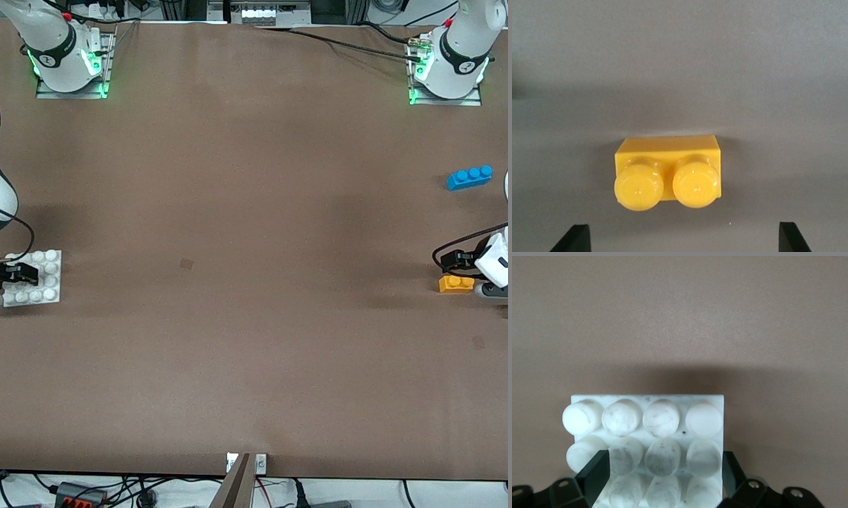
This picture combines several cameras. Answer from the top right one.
[request] please estimate depth for the yellow block at (668,171)
Roughly is fine.
[reply] It's about 192 millimeters away.
[request] which is deeper the surface at (785,245) or the surface at (598,96)
[reply] That's the surface at (598,96).
[request] What's the z-distance of the surface at (781,20) from the camera? Roughly is fine.
[reply] Approximately 209 millimeters.
[request] Quick one: depth of the surface at (653,242)? Roughly is fine.
[reply] 241 millimeters or so.
